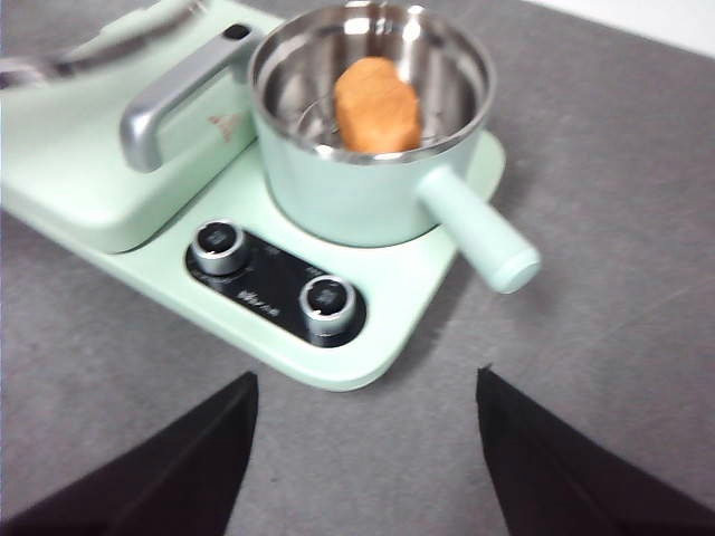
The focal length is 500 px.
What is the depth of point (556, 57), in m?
0.58
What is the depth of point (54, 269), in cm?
40.0
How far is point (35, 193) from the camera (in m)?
0.33
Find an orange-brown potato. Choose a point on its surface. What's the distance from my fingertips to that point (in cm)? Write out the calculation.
Where the fingertips would meet: at (370, 387), depth ≈ 12.3 cm
Orange-brown potato: at (378, 103), depth ≈ 31.5 cm
Ahead = object depth - fingertip depth = 31.5 - 12.3 = 19.2 cm
Right of the fingertips ≈ 0.6 cm
Down from the fingertips ≈ -13.2 cm
Straight-line distance = √(ahead² + right² + down²) = √(19.2² + 0.6² + (-13.2)²) = 23.3 cm
